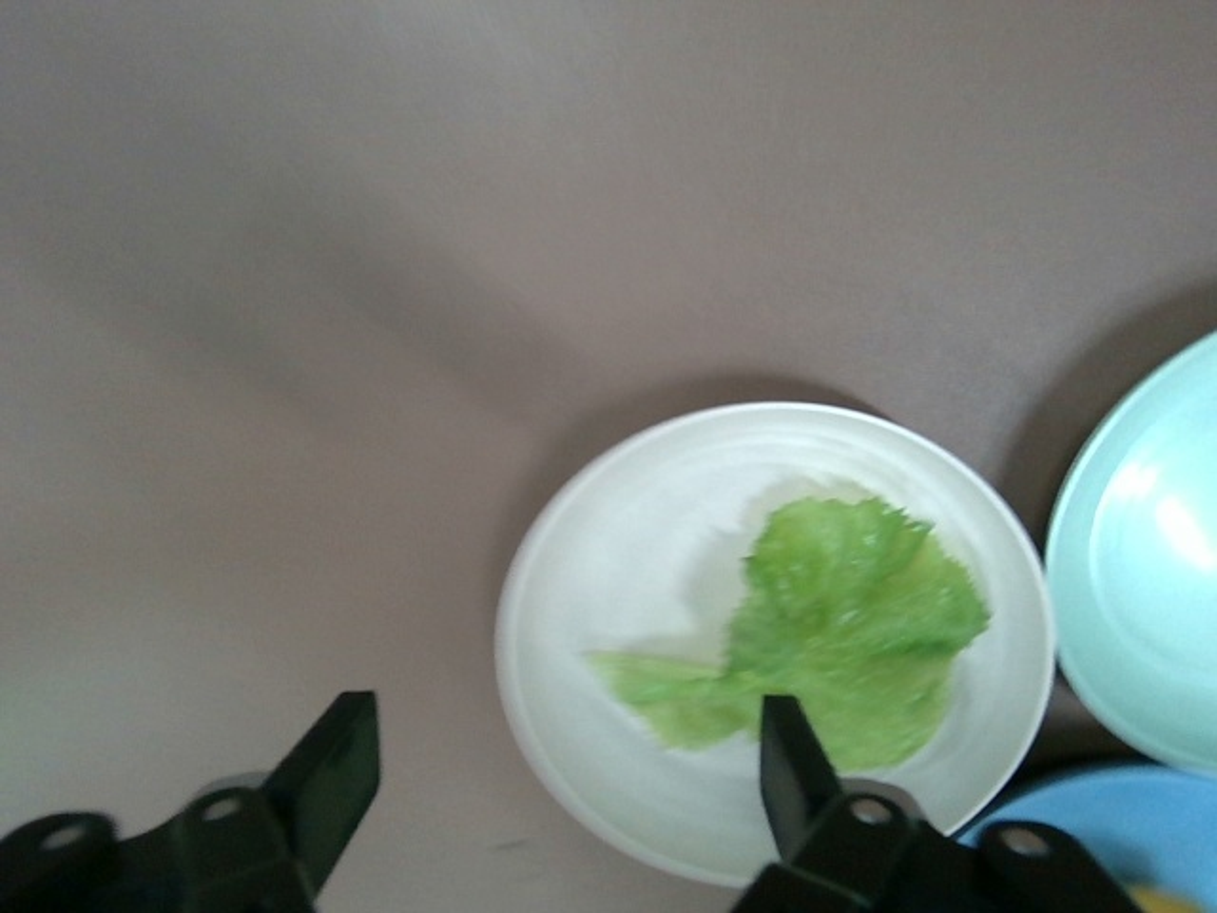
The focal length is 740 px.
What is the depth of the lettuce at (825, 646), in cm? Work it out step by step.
Real size ≈ 14.3 cm
Edges: (699, 748), (944, 552)
Size in the image = √((944 − 699)² + (748 − 552)²) = 314 px
Distance = focal length × real size ÷ size in the image = 740 × 14.3 ÷ 314 = 33.7 cm
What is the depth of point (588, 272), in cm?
30.3
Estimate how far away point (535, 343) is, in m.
0.313
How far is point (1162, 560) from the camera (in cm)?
30.5
